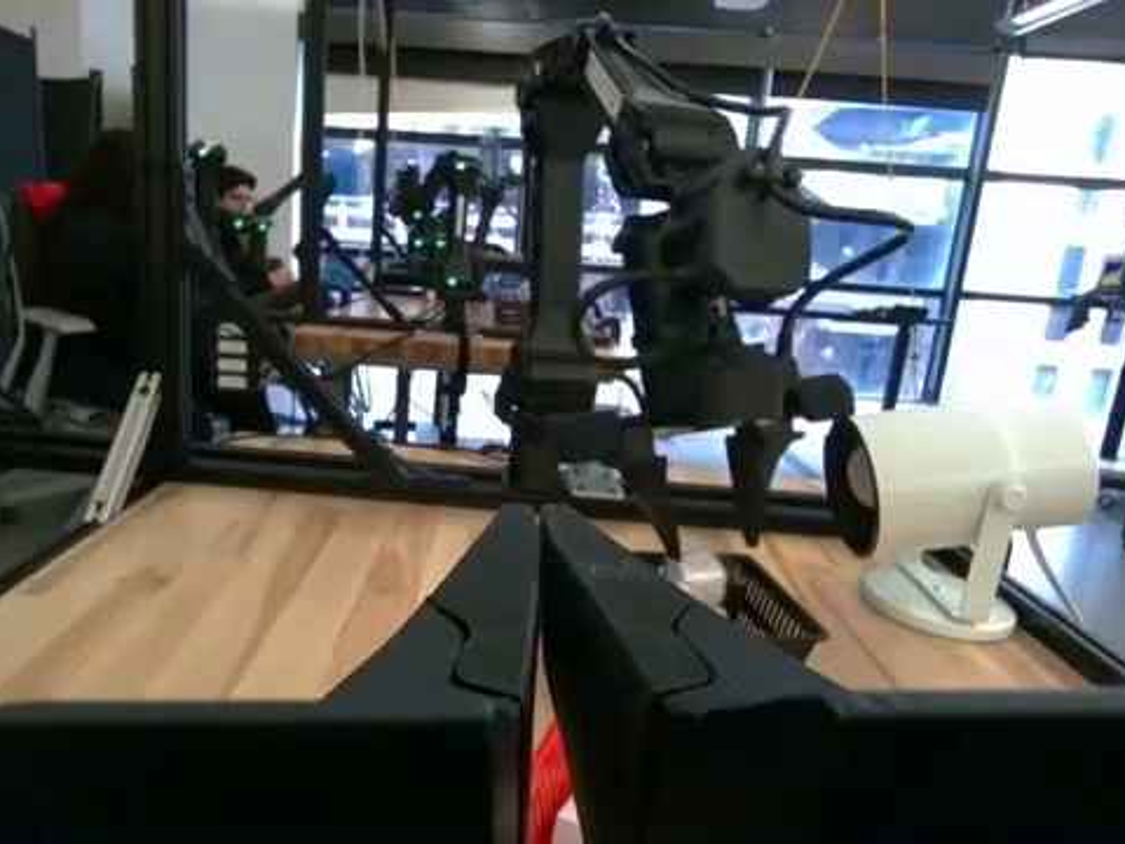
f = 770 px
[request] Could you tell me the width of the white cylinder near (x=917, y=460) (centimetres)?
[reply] 9.3
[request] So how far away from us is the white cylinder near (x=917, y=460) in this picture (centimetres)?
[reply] 52.5
